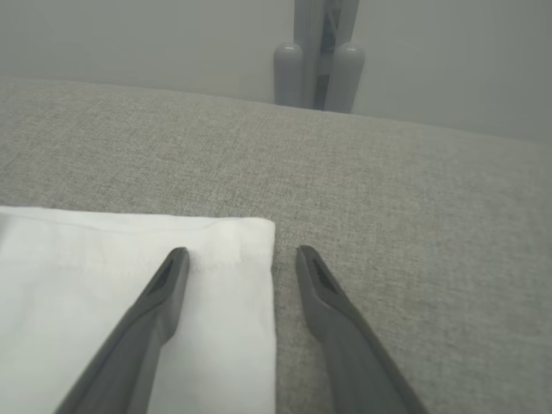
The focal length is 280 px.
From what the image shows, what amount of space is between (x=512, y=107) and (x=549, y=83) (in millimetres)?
41

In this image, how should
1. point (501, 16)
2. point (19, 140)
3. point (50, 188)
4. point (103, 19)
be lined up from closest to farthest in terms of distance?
point (50, 188), point (19, 140), point (501, 16), point (103, 19)

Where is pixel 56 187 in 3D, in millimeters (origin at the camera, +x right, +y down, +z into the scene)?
(-114, -11, 133)

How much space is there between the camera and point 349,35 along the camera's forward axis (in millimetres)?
365

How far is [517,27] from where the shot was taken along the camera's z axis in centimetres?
32.0

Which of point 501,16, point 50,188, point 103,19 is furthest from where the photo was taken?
point 103,19

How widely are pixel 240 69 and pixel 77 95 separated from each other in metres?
0.279

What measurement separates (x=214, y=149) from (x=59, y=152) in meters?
0.090

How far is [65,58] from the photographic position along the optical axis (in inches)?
16.65

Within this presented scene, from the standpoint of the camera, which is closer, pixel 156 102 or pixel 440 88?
pixel 156 102

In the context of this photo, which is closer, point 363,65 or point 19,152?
point 19,152

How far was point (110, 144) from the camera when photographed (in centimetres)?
15.4

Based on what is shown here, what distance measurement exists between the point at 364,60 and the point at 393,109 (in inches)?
3.19

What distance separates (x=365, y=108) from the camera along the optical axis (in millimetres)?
428

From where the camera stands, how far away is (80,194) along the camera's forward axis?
0.428 feet

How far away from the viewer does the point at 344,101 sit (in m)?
0.424

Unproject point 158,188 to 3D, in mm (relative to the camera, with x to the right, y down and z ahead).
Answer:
(-57, -9, 133)

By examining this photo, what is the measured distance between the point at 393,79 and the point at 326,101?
0.086m

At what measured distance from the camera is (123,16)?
1.238 feet

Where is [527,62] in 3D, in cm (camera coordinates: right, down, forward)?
(27.3, -15.6, 34.3)

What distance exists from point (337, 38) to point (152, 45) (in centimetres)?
26.2

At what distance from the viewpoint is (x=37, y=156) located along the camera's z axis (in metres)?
0.146

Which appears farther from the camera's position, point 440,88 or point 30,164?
point 440,88
